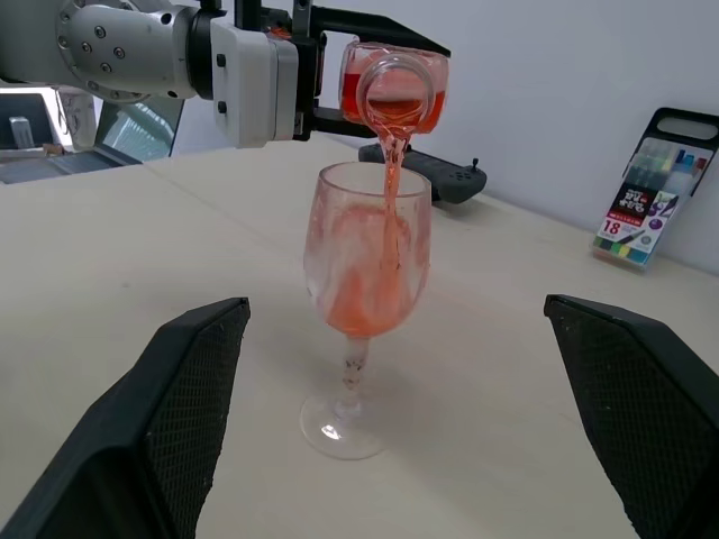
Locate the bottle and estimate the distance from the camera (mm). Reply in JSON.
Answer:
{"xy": [392, 84], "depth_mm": 217}

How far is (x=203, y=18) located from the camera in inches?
8.93

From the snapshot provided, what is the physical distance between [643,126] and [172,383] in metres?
0.659

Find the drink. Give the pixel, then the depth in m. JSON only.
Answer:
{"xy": [390, 184], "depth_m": 0.227}

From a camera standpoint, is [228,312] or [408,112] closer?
[228,312]

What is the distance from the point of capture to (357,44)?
22.3cm

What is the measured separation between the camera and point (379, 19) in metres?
0.231

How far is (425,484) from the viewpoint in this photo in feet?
0.852

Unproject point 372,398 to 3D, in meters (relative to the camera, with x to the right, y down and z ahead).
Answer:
(0.013, 0.092, 0.316)

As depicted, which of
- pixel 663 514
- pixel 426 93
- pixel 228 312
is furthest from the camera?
pixel 426 93

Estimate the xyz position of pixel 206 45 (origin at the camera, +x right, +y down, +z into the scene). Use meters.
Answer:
(-0.077, -0.116, 0.228)

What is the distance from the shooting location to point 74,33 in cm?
22.3

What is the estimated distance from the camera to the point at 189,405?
69 millimetres

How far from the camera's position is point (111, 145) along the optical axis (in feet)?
3.664

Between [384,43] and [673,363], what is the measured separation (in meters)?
0.212

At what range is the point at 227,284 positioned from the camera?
427 mm

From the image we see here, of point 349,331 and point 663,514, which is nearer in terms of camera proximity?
point 663,514

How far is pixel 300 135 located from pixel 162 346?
200 millimetres

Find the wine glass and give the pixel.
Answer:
(366, 271)

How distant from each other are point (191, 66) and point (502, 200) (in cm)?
58.4
